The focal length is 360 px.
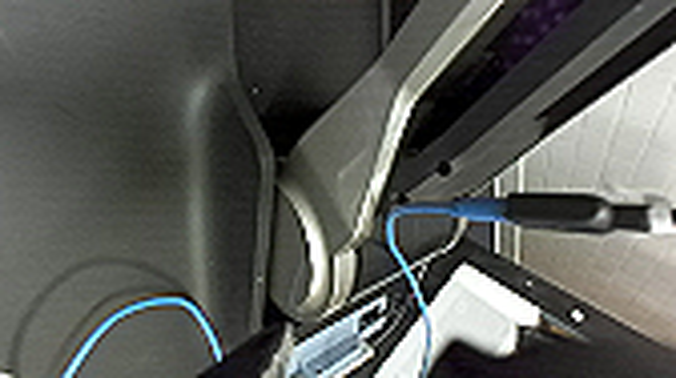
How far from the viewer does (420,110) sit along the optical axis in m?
0.198

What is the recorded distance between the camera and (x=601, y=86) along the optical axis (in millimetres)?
215

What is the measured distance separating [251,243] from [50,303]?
4.73 inches

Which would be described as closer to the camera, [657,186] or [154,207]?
[154,207]

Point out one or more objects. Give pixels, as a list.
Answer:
- blue cable (404, 267)

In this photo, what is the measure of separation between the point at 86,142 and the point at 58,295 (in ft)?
0.303

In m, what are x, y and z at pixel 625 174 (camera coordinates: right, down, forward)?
(0.862, -0.071, 1.055)

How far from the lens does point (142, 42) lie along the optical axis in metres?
0.204

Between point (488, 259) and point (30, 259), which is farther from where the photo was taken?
point (488, 259)

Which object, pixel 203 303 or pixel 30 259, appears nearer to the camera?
pixel 30 259

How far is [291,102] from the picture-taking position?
31.7cm

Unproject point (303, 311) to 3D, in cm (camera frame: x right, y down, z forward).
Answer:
(-2.1, 8.1, 25.9)

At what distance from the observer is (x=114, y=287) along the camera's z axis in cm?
23.2

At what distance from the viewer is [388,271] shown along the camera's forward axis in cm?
28.8

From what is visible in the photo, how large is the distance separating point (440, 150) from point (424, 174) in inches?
0.63

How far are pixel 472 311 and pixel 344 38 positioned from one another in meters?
0.792

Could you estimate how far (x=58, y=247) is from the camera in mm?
204

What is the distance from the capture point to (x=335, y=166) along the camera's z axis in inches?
8.64
